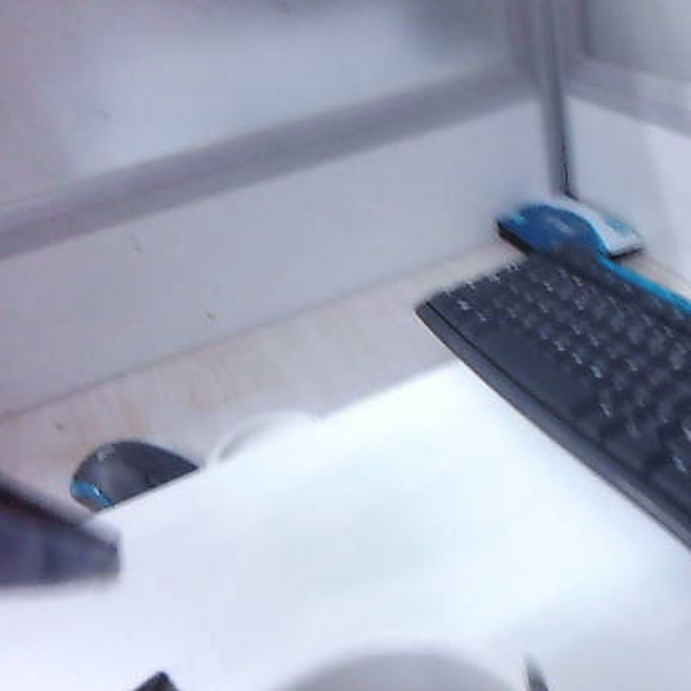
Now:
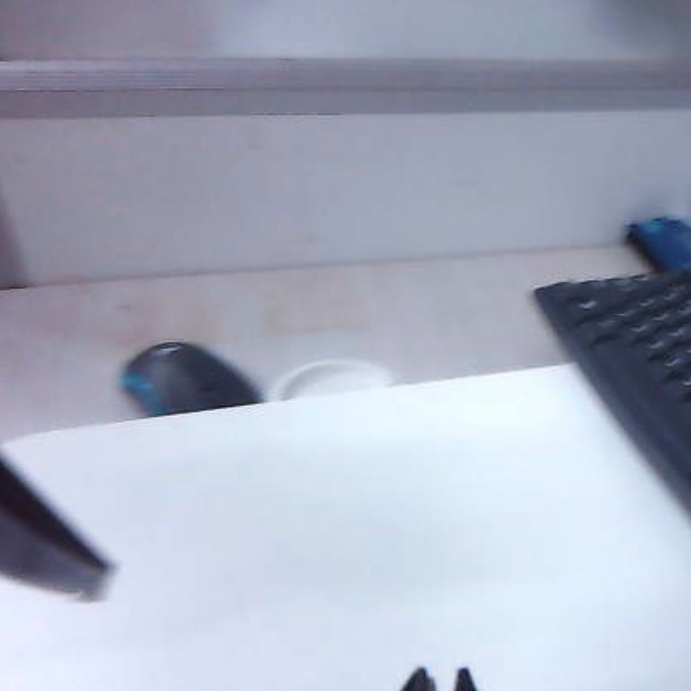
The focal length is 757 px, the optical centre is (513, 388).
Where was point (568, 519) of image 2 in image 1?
[480, 491]
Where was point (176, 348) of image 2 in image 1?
[112, 449]
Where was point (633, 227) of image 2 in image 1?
[501, 223]
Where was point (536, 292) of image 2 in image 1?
[424, 306]
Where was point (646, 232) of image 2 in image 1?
[513, 224]
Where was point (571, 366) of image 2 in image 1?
[461, 363]
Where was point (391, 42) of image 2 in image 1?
[229, 123]
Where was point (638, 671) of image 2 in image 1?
[555, 592]
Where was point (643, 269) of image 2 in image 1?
[515, 258]
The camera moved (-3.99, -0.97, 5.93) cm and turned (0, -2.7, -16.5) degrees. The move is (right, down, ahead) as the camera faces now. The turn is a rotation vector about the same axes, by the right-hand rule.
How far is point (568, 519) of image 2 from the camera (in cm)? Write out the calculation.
In image 1: (480, 491)
Lens distortion: small
With the camera's turn undone = (480, 491) rotated by (0, 2.7, 16.5) degrees = (487, 482)
Shift in x = 487 - 568 = -81 px
Pixels from centre = 487 - 513 = -26 px
Depth = (focal length * move right - pixels from centre * move ahead) / shift = (757 * (-3.99) - (-26) * 5.93) / (-81) = (-3020.43 - (-154.18)) / (-81) = -2866.25 / (-81) = 35.4 cm
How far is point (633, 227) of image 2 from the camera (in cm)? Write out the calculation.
In image 1: (501, 223)
Lens distortion: small
With the camera's turn undone = (501, 223) rotated by (0, 2.7, 16.5) degrees = (584, 231)
Shift in x = 584 - 633 = -49 px
Pixels from centre = 584 - 513 = 71 px
Depth = (focal length * move right - pixels from centre * move ahead) / shift = (757 * (-3.99) - 71 * 5.93) / (-49) = (-3020.43 - 421.03) / (-49) = -3441.46 / (-49) = 70.2 cm
